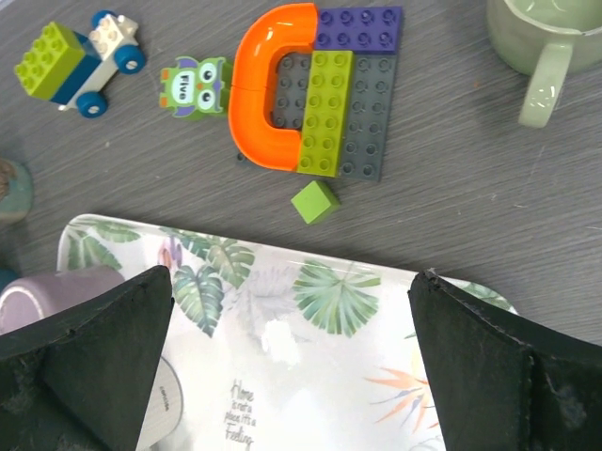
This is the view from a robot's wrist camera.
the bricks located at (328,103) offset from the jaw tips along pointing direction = 19 cm
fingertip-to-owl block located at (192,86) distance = 27 cm
